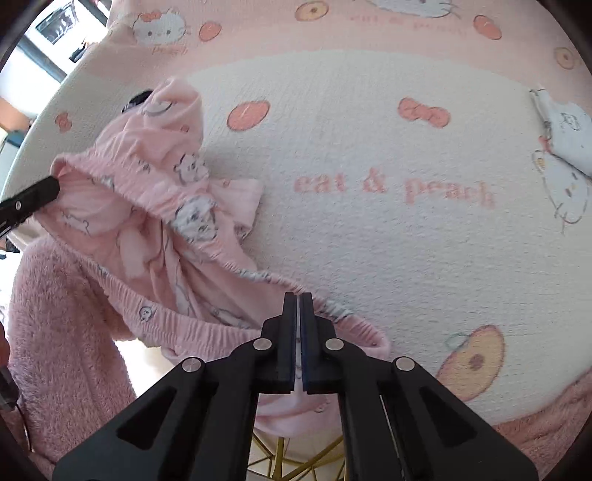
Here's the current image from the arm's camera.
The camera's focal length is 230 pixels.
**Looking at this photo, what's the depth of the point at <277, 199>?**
I'd estimate 19.2 cm.

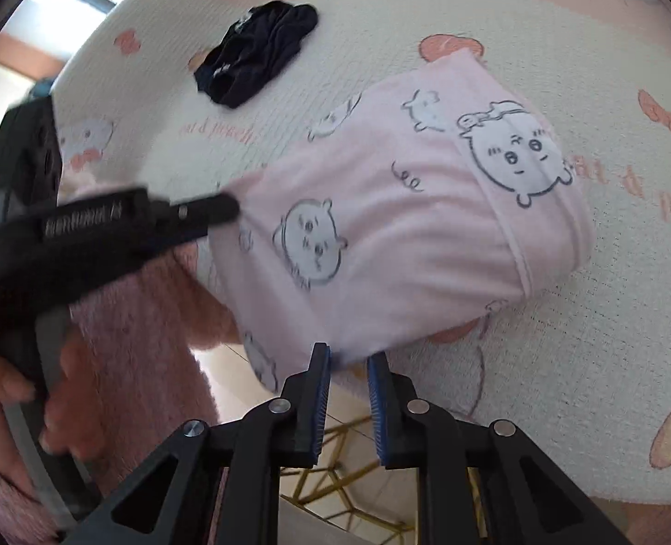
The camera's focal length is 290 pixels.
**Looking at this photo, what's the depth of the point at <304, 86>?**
I'd estimate 20.6 cm.

